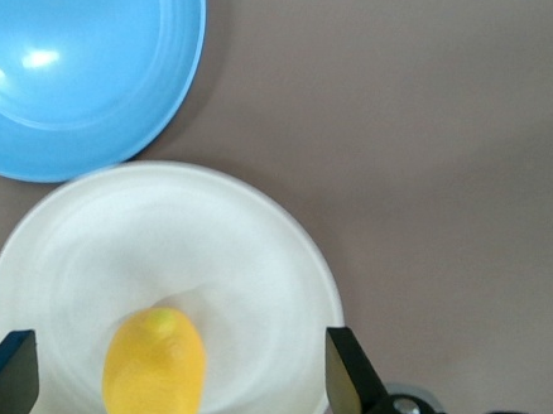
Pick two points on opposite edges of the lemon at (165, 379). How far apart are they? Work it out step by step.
Physical size ~ 5.8 cm
Edges: (104, 371), (202, 385)
Size in pixels = sqrt((202 - 104)**2 + (385 - 371)**2) = 99 px
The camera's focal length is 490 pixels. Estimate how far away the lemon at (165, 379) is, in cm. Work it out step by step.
Depth = focal length * physical size / size in pixels = 490 * 5.8 / 99 = 28.7 cm
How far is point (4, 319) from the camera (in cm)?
30.7
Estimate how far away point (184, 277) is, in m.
0.321
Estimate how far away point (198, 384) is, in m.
0.294
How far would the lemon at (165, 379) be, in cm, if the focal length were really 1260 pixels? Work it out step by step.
Depth = focal length * physical size / size in pixels = 1260 * 5.8 / 99 = 73.8 cm
